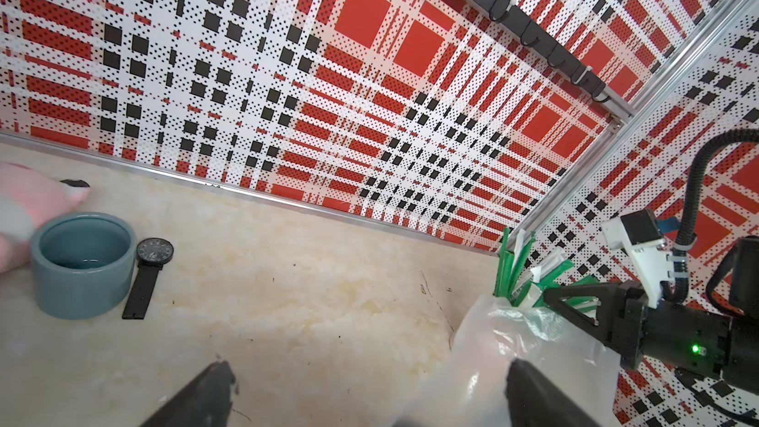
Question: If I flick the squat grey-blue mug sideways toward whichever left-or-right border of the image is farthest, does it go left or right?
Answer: Right.

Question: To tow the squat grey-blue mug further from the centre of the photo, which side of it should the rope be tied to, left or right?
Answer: Left.

